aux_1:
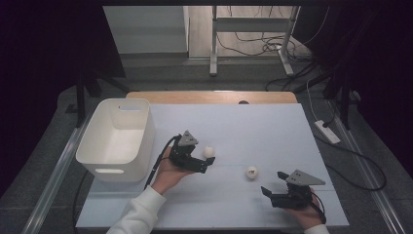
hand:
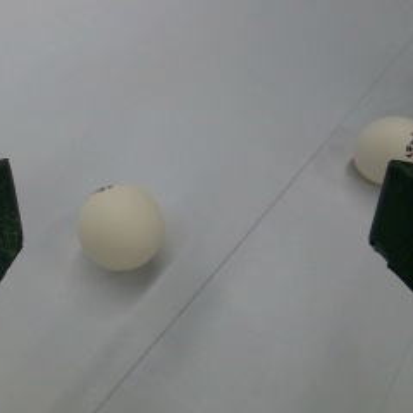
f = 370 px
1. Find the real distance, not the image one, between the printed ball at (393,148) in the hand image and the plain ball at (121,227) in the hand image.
Approx. 155 mm.
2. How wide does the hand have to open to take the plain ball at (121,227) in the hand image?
Approx. 38 mm.
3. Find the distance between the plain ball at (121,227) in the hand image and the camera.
Approx. 160 mm.
